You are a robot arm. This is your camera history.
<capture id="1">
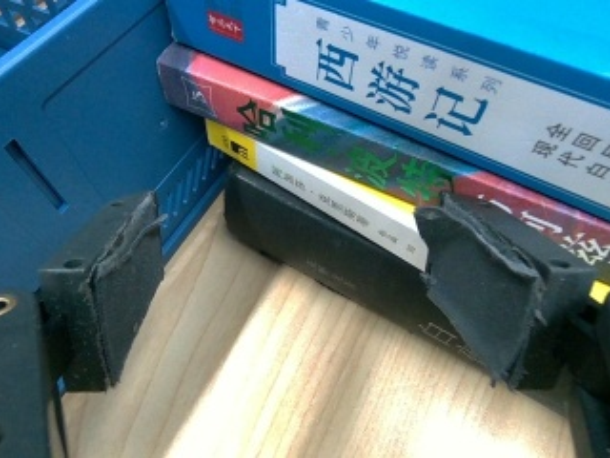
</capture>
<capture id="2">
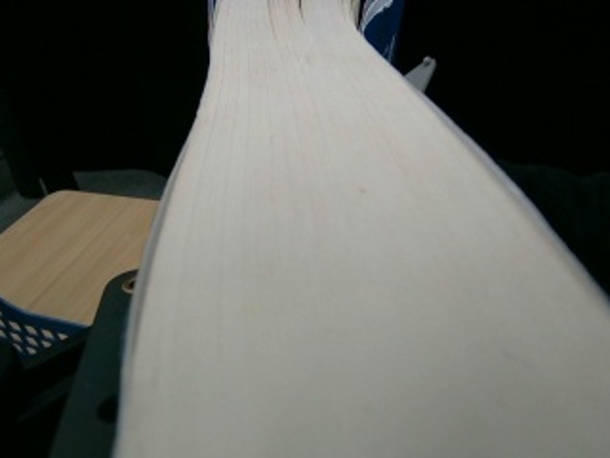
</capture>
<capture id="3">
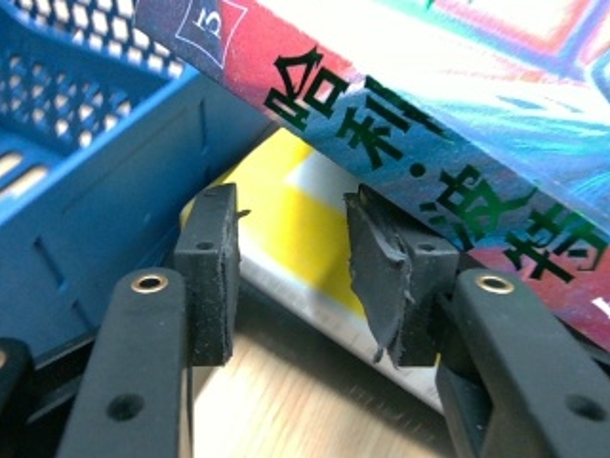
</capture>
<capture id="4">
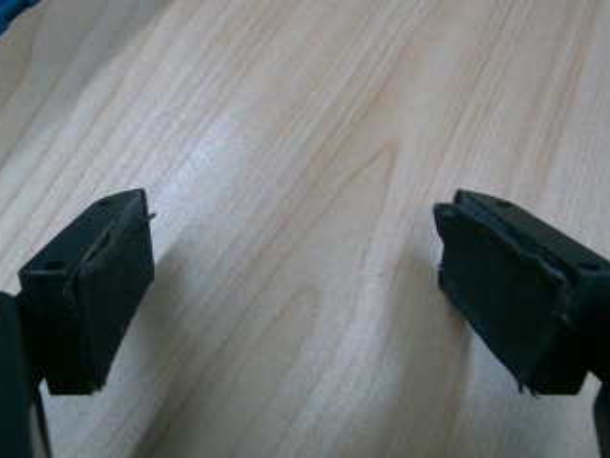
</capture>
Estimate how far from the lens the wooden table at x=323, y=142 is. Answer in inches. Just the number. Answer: 4.8
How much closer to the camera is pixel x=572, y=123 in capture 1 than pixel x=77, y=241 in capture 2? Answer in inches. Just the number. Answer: 17.5
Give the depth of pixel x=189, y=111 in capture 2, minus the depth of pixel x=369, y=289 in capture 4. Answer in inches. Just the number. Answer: 45.3
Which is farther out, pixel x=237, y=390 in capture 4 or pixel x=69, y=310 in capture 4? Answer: pixel x=237, y=390 in capture 4
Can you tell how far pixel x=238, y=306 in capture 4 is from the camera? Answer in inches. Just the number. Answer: 3.9
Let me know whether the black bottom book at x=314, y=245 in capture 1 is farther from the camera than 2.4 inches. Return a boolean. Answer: true
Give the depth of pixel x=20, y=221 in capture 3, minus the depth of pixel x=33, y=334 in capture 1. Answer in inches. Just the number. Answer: 1.8
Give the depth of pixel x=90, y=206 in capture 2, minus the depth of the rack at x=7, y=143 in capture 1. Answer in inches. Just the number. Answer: 19.8
